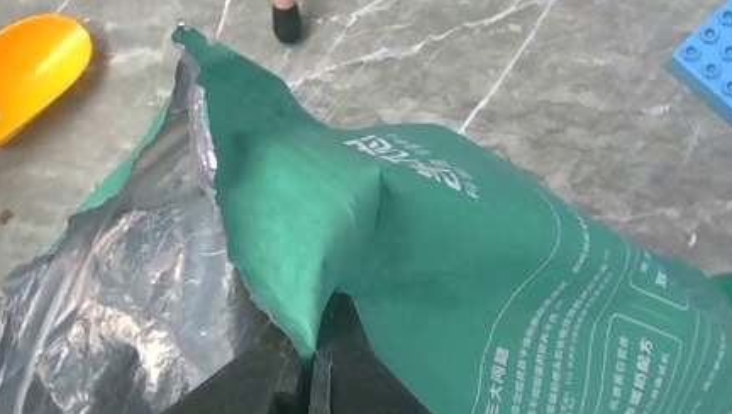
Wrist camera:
depth order the spot at pixel (297,318) vs the spot at pixel (158,386) - farther:
The spot at pixel (158,386).
depth separation the spot at pixel (470,321) to the spot at pixel (715,221):
278 mm.
measured depth of the spot at pixel (149,285):
141 mm.
